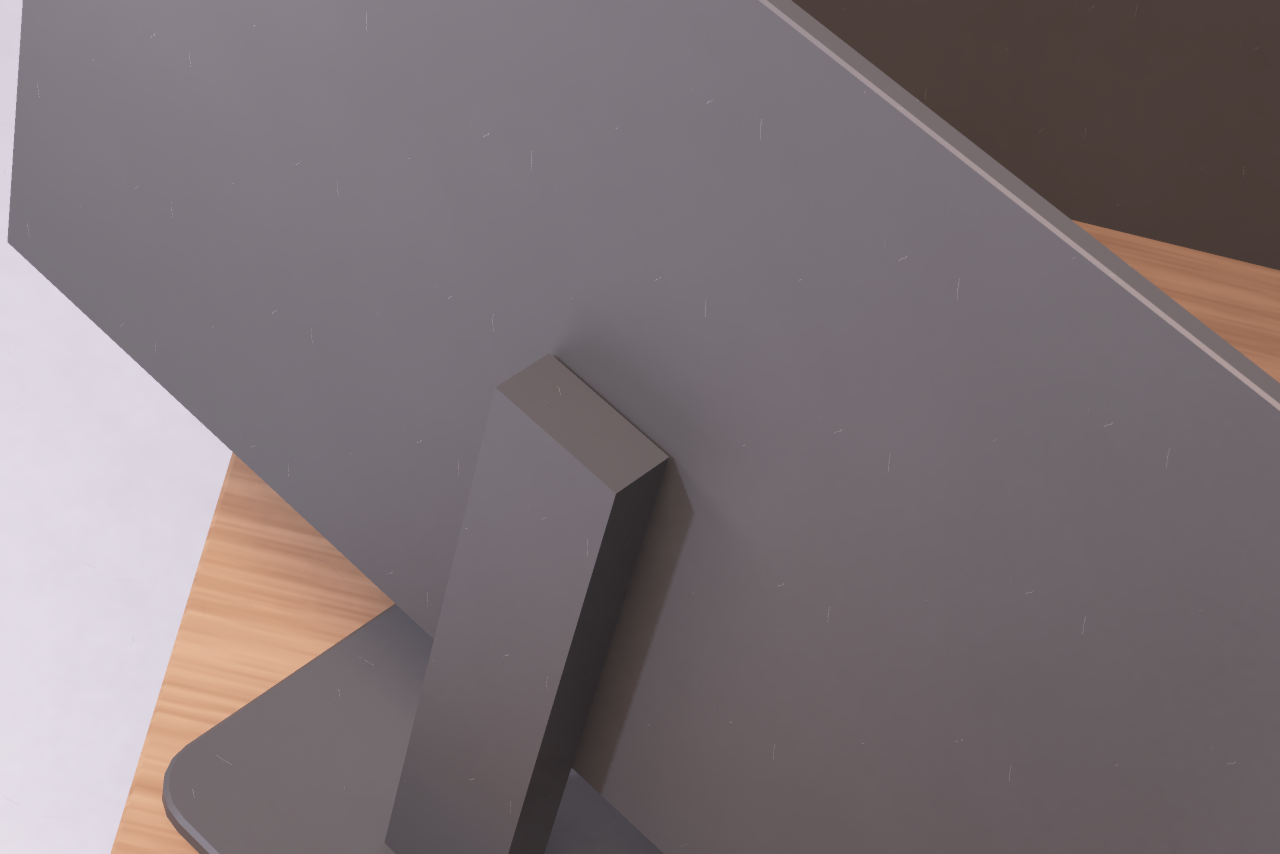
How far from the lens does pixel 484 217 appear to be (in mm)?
1022

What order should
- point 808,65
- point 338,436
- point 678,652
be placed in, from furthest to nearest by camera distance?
1. point 338,436
2. point 678,652
3. point 808,65

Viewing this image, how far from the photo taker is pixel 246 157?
3.623 feet

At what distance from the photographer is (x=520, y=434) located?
40.08 inches

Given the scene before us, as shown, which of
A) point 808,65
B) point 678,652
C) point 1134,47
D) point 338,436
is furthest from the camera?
point 1134,47

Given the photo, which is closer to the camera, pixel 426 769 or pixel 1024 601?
pixel 1024 601

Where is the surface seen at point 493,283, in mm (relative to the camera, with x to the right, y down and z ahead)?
(-48, -47, 1036)

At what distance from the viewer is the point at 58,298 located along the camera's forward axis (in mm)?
2511

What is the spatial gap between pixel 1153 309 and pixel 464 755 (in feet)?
1.304

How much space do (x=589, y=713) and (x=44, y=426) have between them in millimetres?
1381

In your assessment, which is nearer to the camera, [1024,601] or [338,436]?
[1024,601]

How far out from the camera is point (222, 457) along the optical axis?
2.439 m

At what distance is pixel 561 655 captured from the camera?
106.3cm

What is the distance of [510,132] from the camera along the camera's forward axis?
99.1 cm

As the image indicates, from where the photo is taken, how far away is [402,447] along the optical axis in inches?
44.20

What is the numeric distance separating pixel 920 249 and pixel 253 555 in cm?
49.6

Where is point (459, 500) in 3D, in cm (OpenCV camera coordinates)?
(-6.4, 2.6, 111.3)

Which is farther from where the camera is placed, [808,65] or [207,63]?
[207,63]

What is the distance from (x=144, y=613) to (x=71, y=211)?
1.151 meters

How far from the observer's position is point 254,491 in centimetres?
132.8

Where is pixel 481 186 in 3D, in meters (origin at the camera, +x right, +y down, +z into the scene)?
(-0.051, -0.077, 1.015)

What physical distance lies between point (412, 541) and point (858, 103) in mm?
337

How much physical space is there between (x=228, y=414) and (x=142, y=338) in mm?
50
